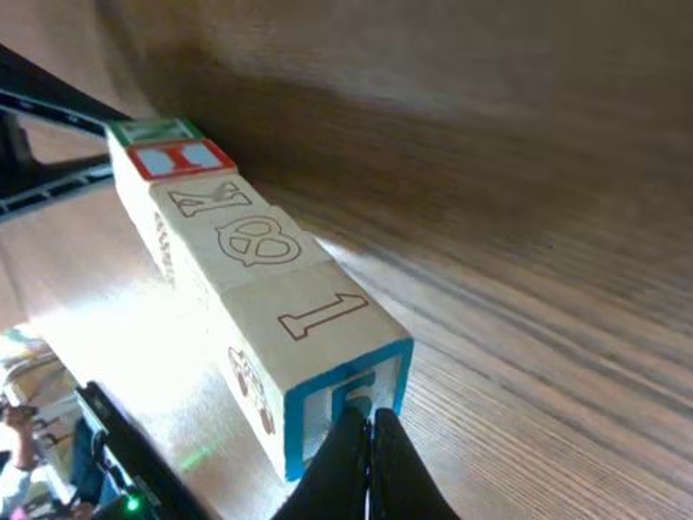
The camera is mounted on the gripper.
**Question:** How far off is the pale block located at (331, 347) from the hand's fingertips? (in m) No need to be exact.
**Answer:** About 0.02 m

